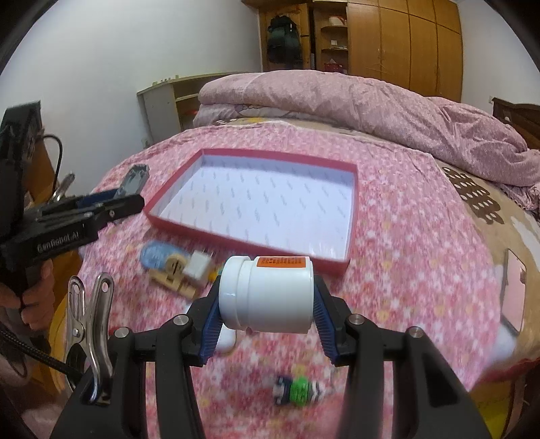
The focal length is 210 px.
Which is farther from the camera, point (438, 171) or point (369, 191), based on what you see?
point (438, 171)

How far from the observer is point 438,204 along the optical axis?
278 mm

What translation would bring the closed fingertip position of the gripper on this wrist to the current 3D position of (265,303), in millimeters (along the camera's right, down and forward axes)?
(-3, -3, -42)

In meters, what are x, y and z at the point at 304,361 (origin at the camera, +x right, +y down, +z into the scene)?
(0.031, 0.123, 0.160)

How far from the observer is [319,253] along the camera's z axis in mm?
231

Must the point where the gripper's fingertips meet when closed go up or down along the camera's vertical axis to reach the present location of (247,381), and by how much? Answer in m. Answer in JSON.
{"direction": "down", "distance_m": 0.104}

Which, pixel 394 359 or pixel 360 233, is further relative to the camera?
pixel 360 233

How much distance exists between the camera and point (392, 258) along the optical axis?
0.701 feet

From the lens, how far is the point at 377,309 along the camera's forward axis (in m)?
0.180

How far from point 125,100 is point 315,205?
5.528 ft

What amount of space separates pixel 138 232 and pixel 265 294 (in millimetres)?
282

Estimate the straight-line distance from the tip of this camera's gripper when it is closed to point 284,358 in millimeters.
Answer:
92

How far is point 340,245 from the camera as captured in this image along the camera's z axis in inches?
9.21

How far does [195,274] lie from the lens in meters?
0.203

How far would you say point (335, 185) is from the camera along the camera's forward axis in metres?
0.303

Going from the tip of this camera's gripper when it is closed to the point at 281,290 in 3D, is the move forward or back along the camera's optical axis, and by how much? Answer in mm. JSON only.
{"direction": "back", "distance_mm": 41}

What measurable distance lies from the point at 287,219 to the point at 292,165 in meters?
0.109

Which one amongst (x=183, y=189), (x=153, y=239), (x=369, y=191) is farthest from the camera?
(x=183, y=189)

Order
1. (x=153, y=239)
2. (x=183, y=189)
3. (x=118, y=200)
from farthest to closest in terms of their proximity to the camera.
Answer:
(x=183, y=189), (x=153, y=239), (x=118, y=200)

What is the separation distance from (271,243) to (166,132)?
1.591 meters

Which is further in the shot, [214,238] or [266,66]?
[266,66]

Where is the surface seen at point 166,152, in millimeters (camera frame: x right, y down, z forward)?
(-286, -205, 494)

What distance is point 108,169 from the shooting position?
3.786 feet

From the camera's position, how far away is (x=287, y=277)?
9.1cm

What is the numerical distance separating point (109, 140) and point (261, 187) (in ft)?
4.945

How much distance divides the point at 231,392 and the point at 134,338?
5.31 inches

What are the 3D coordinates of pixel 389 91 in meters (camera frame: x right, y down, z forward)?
(0.462, -0.523, 0.580)
